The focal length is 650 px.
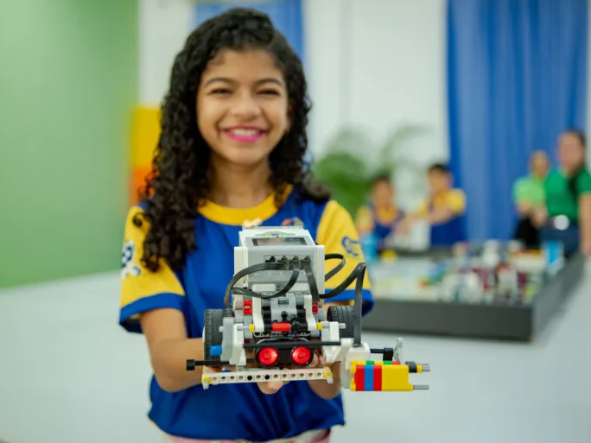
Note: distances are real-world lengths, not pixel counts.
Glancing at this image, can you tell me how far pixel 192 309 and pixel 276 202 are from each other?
0.81ft

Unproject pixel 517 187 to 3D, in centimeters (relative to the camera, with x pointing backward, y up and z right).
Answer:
(-651, 34, 222)

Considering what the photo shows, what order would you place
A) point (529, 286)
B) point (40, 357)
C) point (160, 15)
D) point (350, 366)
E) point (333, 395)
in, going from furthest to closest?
point (160, 15) → point (529, 286) → point (40, 357) → point (333, 395) → point (350, 366)

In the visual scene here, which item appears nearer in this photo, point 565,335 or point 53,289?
point 565,335

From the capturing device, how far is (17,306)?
390 centimetres

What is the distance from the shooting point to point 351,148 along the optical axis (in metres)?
7.43

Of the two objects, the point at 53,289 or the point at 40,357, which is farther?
the point at 53,289

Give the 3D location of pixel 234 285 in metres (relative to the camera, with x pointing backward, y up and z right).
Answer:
(-0.75, -0.07, -0.07)

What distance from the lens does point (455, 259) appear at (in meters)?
4.52

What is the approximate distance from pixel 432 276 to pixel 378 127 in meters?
4.40

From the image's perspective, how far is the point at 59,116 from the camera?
517cm

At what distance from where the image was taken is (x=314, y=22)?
25.6 feet

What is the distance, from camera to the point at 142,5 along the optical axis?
6.32 metres

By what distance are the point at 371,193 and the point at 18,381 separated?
202 inches

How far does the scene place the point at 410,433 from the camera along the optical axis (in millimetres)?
1813

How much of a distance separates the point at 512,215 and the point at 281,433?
20.8 feet

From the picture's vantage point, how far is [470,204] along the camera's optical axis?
23.6ft

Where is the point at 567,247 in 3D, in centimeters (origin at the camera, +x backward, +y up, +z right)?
(-493, -20, 205)

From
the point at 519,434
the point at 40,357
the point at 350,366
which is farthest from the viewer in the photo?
the point at 40,357

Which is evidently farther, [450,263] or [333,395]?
[450,263]

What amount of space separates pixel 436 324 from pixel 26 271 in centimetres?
325

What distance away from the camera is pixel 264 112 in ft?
3.57

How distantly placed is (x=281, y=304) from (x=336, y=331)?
0.22ft
